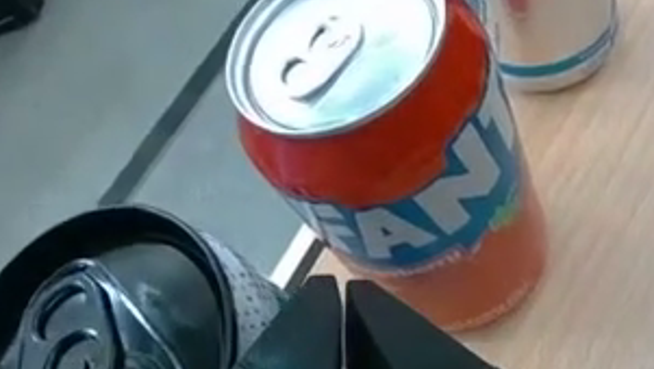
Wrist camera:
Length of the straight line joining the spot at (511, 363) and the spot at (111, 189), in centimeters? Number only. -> 151.6
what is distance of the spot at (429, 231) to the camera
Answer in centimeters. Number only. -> 17.6
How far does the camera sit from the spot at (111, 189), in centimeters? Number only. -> 163.7
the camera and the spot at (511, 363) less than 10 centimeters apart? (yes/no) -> No
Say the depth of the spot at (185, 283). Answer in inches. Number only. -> 4.3
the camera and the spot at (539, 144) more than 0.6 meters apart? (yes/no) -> No
